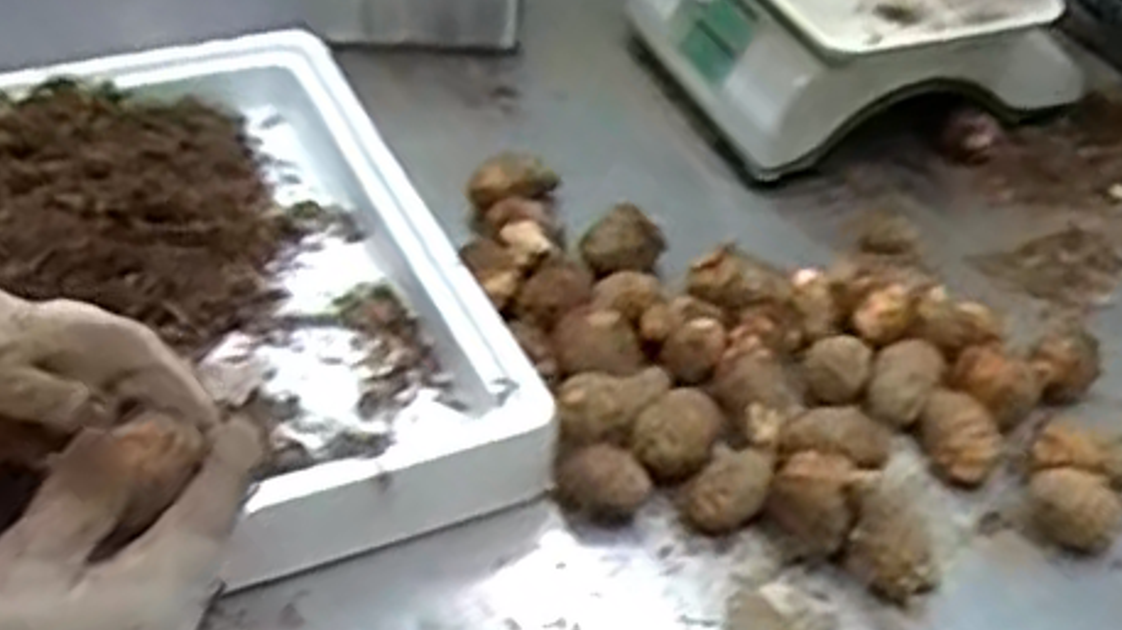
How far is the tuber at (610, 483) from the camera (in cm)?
75.9
